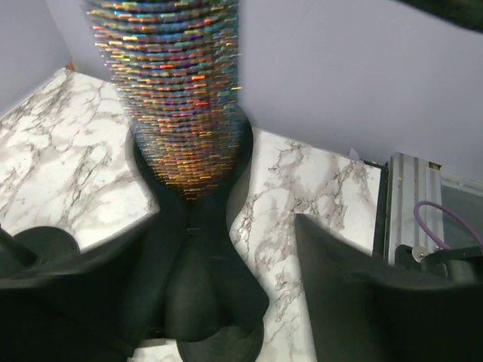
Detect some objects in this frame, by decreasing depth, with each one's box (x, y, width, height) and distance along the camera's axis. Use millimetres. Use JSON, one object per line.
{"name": "silver aluminum profile", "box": [384, 153, 60, 112], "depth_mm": 553}
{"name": "black round base", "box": [0, 226, 80, 52], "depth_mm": 407}

